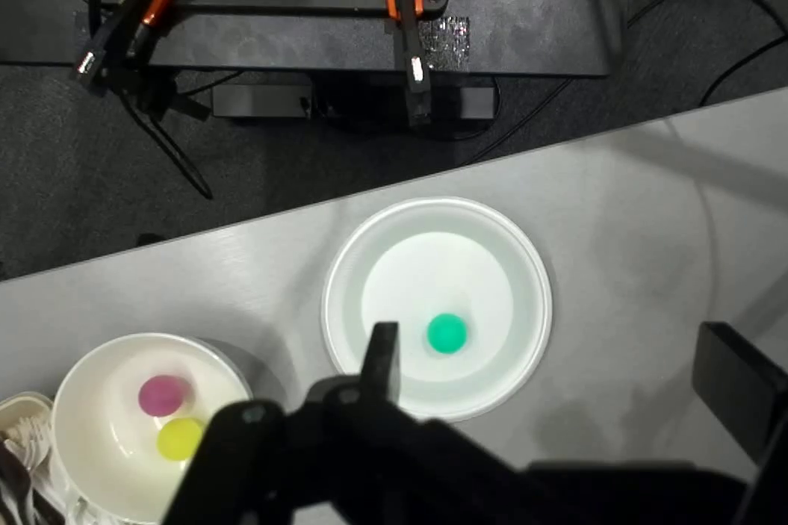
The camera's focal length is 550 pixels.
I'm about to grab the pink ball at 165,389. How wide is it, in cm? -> 4.0 centimeters
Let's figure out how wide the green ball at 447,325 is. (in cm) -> 3.8 centimeters
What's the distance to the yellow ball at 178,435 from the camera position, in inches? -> 20.7 inches
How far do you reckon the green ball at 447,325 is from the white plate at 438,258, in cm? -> 7.0 centimeters
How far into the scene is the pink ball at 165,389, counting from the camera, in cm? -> 52.0 centimeters
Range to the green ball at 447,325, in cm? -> 52.5 centimeters
